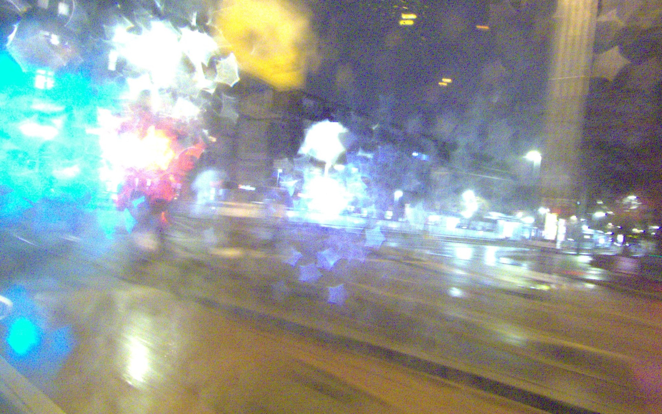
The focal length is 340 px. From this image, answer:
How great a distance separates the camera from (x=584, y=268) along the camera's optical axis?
18.8 meters

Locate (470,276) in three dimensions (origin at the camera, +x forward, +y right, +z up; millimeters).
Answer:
(9873, 4005, -1685)

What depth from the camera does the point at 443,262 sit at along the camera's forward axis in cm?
1373

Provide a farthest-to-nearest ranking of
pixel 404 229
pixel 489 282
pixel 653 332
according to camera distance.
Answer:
pixel 404 229 > pixel 489 282 > pixel 653 332

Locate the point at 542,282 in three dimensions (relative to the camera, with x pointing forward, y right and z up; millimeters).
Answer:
(6891, 4252, -1295)

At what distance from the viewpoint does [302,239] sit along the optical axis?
4.84 m

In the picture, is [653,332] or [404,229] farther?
[404,229]

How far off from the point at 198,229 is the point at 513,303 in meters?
12.0

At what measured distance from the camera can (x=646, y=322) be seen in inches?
257

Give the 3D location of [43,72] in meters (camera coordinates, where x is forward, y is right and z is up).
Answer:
(8.19, -6.96, 3.32)

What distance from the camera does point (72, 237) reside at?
821 centimetres

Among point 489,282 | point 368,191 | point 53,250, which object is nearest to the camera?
point 53,250

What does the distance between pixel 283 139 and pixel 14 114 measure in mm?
26019

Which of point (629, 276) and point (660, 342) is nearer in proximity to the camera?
point (660, 342)

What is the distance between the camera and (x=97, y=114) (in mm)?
33891

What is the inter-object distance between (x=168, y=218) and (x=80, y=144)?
34724 millimetres

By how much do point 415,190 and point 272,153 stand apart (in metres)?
33.9

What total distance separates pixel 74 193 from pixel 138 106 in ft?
9.82

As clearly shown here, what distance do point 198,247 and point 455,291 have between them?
6385 mm

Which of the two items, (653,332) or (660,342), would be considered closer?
(660,342)

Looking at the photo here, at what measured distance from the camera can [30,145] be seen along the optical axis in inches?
1223

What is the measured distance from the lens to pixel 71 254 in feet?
26.9

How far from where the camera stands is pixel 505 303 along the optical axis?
6.22 metres
